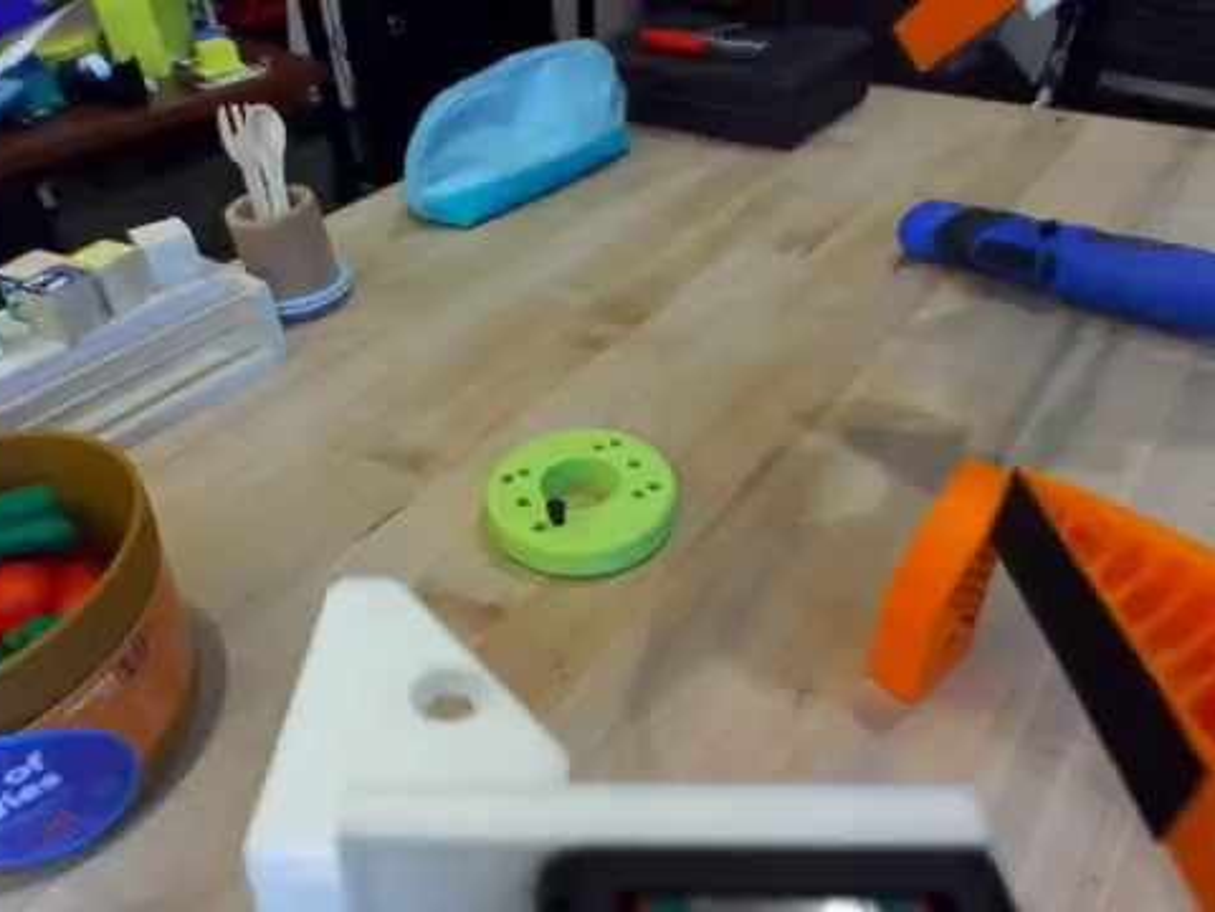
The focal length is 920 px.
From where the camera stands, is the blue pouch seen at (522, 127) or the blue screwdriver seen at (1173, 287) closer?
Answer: blue screwdriver
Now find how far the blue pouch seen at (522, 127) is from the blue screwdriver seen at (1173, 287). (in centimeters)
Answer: 45.8
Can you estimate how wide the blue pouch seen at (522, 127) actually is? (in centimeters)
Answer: 9.8
